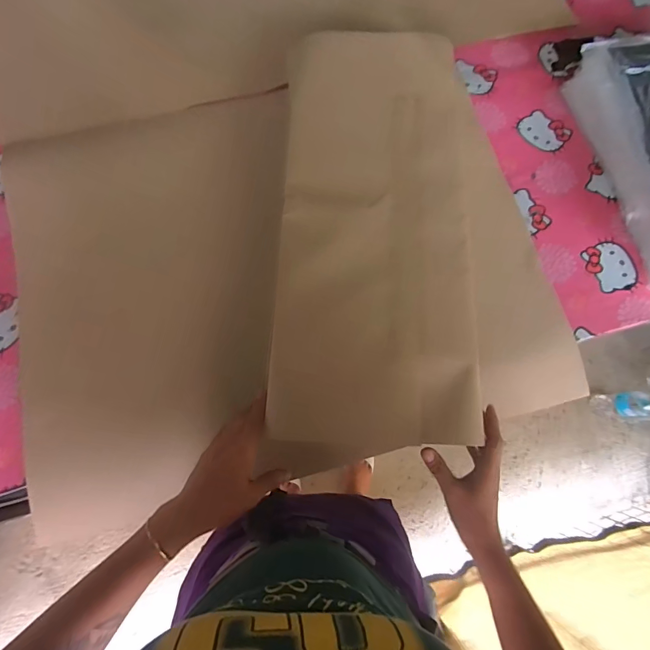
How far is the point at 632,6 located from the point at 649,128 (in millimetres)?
406

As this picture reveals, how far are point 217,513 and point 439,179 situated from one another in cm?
52.0

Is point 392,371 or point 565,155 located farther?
point 565,155

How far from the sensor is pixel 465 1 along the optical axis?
0.783m

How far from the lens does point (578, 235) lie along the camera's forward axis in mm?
609

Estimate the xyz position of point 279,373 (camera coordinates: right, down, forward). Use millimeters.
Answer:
(-57, 60, 477)

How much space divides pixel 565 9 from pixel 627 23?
0.438 ft

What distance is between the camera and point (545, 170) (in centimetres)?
64.5

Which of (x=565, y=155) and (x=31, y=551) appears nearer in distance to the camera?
(x=565, y=155)

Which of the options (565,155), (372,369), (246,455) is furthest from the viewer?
(565,155)

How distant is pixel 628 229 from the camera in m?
0.618

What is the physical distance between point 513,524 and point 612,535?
0.288 metres

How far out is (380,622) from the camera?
25.3cm

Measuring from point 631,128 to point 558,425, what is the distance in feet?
3.794

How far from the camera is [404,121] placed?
23.17 inches

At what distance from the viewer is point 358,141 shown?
22.90 inches

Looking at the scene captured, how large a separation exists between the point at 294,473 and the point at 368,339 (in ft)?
0.637

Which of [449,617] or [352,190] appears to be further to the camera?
[449,617]

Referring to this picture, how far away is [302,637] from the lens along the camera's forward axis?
0.235 meters

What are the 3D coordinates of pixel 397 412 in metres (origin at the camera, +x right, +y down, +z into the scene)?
(0.089, 0.107, 0.465)

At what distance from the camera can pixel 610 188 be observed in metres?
0.633

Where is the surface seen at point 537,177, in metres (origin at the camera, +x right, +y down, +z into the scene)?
(0.357, -0.249, 0.641)

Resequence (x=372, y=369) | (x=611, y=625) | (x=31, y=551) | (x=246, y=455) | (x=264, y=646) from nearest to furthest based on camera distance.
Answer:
(x=264, y=646)
(x=246, y=455)
(x=372, y=369)
(x=611, y=625)
(x=31, y=551)
